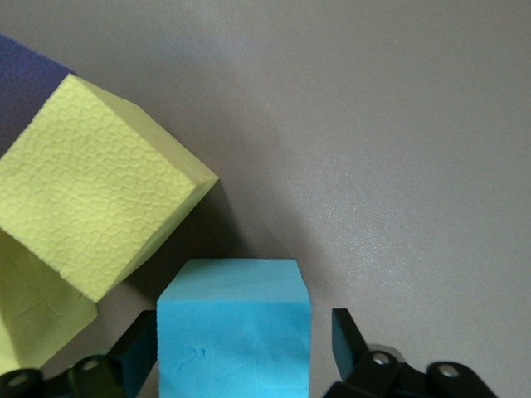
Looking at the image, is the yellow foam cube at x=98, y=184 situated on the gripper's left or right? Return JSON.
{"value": "left"}

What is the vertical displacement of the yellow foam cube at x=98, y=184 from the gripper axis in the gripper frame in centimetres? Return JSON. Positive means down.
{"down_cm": -7.1}

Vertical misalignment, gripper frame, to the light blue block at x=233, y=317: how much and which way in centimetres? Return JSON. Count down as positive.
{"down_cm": -2.0}

